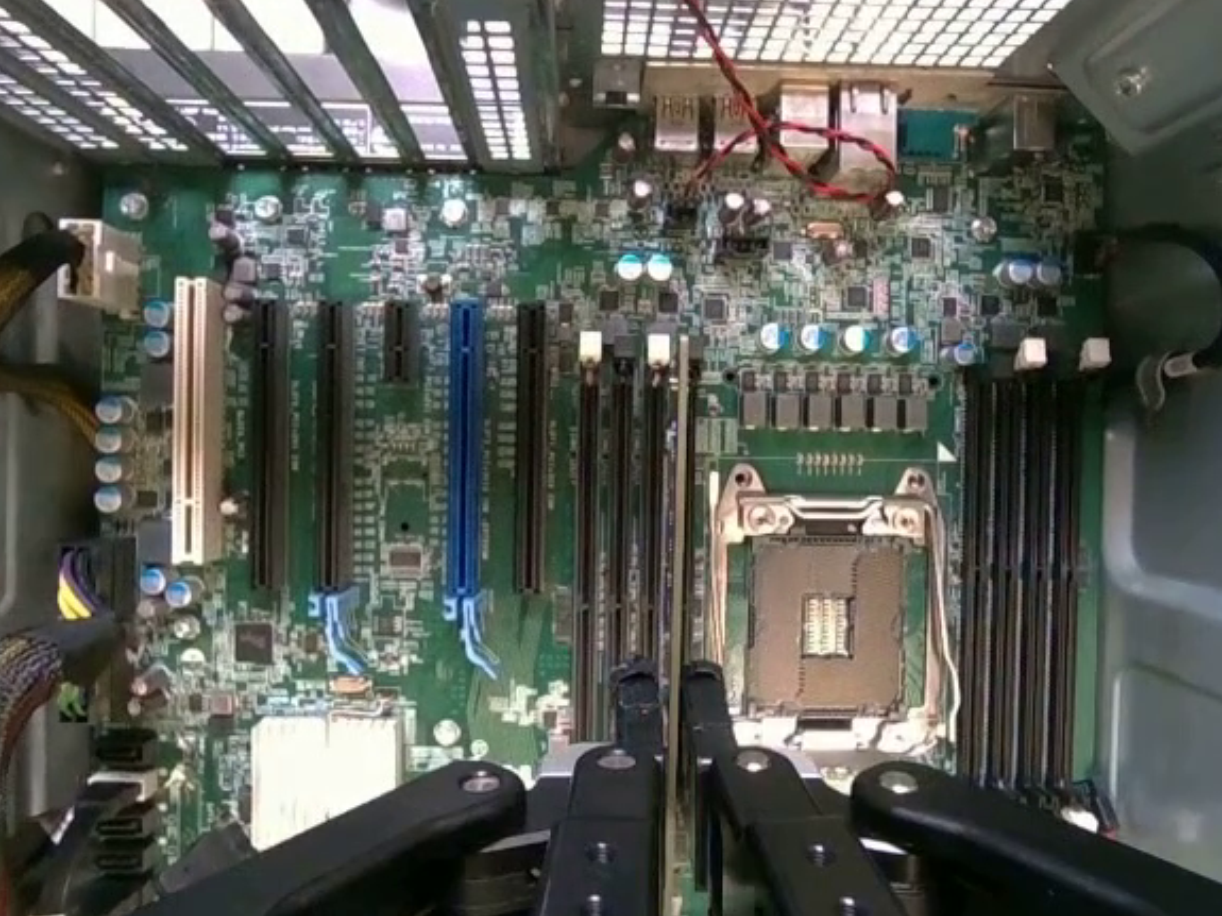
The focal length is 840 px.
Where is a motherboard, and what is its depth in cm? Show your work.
Position in the image: (419, 409)
Edges: (102, 517), (1096, 440)
Apparent size = √((1096 − 102)² + (517 − 440)²) = 997 px
Real size ≈ 32.0 cm
Depth = focal length × real size / apparent size = 840 × 32.0 / 997 = 27.0 cm
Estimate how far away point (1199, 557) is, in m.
0.23
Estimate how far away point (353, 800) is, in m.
0.26
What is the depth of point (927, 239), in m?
0.27
